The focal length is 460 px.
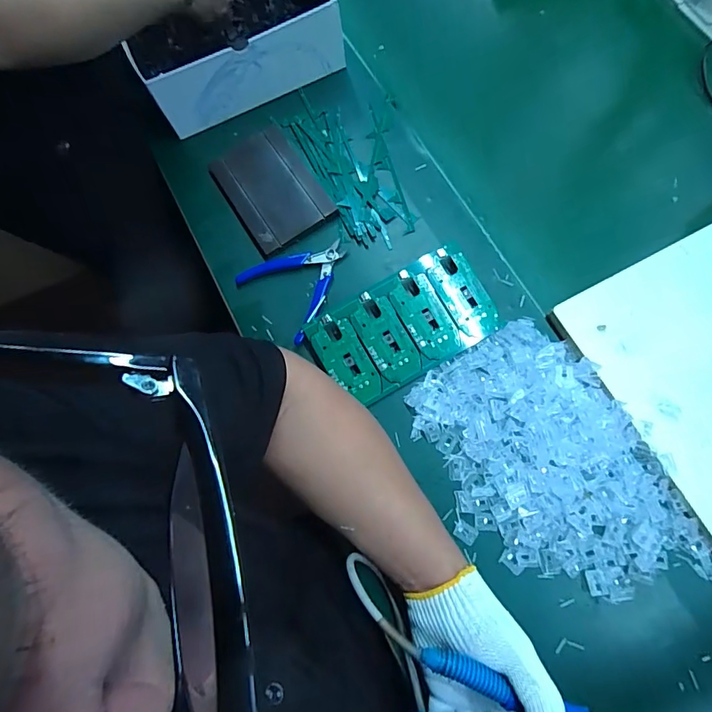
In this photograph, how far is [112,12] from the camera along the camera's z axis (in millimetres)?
388

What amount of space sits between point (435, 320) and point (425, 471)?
0.155 m

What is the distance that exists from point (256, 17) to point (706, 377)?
0.674m

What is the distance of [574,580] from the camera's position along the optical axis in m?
0.415

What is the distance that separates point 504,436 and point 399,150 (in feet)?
1.153

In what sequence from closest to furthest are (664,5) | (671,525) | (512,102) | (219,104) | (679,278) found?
1. (671,525)
2. (679,278)
3. (219,104)
4. (664,5)
5. (512,102)

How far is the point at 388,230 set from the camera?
20.45 inches

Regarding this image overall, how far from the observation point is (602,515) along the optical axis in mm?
420

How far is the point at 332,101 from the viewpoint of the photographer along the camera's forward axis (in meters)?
0.566

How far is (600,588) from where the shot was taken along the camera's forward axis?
1.341 ft

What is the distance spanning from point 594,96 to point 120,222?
713mm

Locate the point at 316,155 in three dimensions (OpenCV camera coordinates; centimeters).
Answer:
(-4.6, -23.8, 54.0)

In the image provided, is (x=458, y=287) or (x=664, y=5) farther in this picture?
(x=664, y=5)

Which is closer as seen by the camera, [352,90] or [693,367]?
[693,367]

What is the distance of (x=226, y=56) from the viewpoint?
0.485 metres

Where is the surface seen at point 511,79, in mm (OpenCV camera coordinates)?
(244, -434, 716)

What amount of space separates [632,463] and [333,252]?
366 millimetres

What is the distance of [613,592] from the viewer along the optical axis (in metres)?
0.408

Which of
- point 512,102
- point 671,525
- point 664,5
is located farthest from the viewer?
point 512,102

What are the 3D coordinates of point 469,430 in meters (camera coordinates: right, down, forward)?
(0.112, 0.074, 0.449)

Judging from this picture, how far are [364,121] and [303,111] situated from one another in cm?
7.5

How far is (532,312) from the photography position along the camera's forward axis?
0.487 meters
